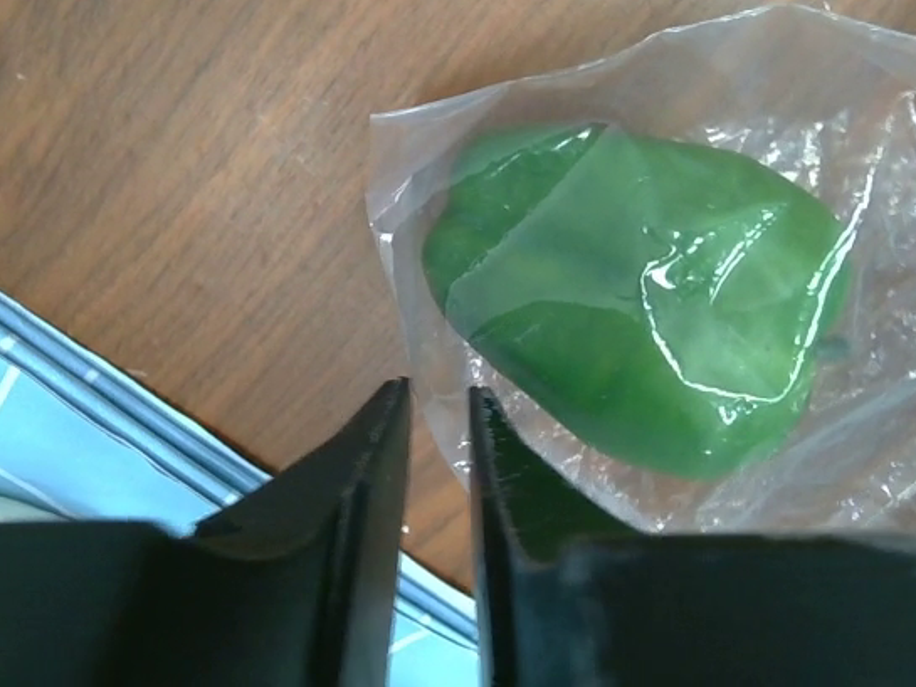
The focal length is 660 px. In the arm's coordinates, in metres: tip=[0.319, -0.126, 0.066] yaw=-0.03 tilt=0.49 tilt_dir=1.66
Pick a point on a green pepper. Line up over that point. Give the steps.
Green pepper: pixel (652, 284)
Spot straight below the gripper: (455, 311)
Offset right in the image ≈ 0.045 m
Offset up in the image ≈ 0.028 m
Image right, in the arm's axes = (cos(yaw), sin(yaw)) = (cos(-0.03), sin(-0.03)) = (1.000, -0.030)
Image up, in the arm's axes = (-sin(yaw), cos(yaw)) = (0.030, 1.000)
Move = offset right × image right + offset up × image up = 0.045 × (1.000, -0.030) + 0.028 × (0.030, 1.000) = (0.046, 0.027) m
Goal = tip + move = (0.319, -0.126) + (0.046, 0.027) = (0.365, -0.099) m
Length of the move = √(0.046² + 0.027²) = 0.053 m
Lined up to begin with (within 0.02 m)? 0.053 ≥ 0.02, so no
